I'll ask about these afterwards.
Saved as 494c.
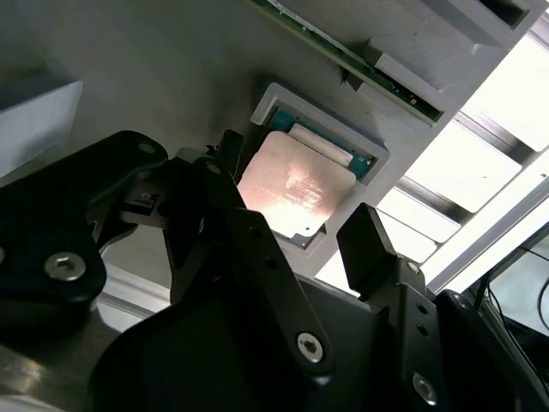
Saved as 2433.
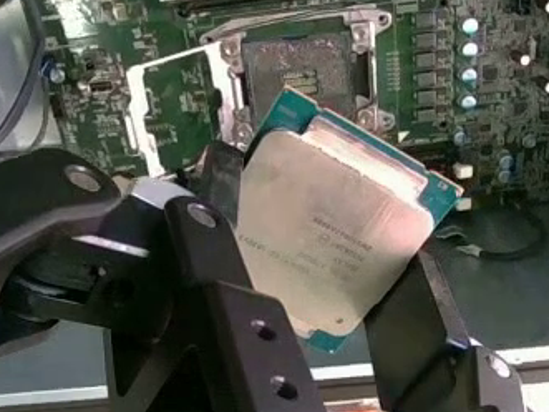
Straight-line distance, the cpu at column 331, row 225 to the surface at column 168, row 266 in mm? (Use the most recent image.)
48 mm

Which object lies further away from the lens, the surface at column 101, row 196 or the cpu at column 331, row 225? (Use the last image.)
the cpu at column 331, row 225

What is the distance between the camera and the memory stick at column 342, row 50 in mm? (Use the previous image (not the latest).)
119 mm

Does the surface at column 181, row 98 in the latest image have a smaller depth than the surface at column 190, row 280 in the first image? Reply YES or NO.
NO

